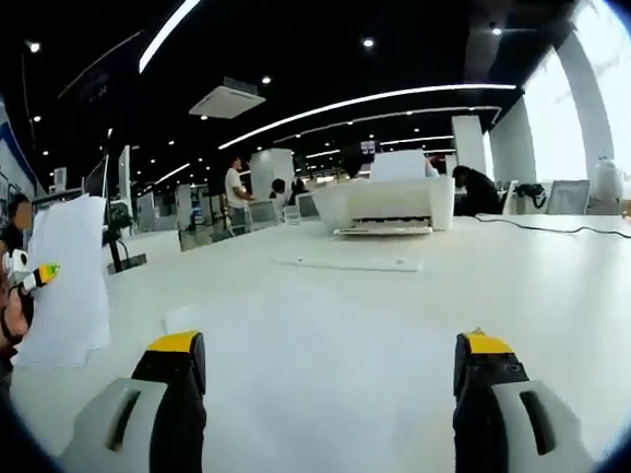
Q: Compare the depth of the point at <203, 250> and the point at <460, 356>. Which is farther?
A: My answer is the point at <203, 250>.
Q: Need depth of the point at <176, 264> from the camera. (in mm)
A: Somewhere near 547 mm.
Q: dist the point at <203, 250> to the point at <176, 264>? (in mm)
A: Straight line: 156 mm.
Q: In this image, which is closer: the point at <472, 246> or the point at <226, 110>?
A: Should be the point at <472, 246>.
Q: What is the depth value of the point at <440, 414>? (in mm)
A: Somewhere near 87 mm.
Q: How much distance separates the camera from the point at <489, 101>? (in mm)
A: Approximately 3170 mm.
